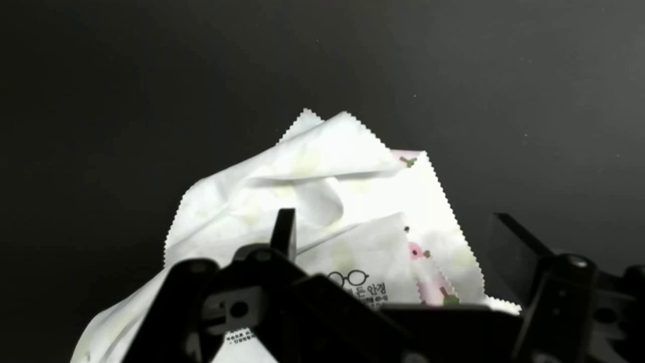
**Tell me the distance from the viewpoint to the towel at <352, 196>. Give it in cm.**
21.4 centimetres

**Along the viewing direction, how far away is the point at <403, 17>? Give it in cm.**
21.5 centimetres

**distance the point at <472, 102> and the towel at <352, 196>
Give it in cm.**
9.0 centimetres

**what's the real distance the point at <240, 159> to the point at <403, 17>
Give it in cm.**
12.6 centimetres

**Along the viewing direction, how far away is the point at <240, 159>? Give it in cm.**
21.9 centimetres

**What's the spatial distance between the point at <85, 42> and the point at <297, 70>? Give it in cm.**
12.4 centimetres

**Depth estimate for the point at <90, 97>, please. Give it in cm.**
21.8 centimetres

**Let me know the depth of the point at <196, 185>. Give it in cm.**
21.1 centimetres

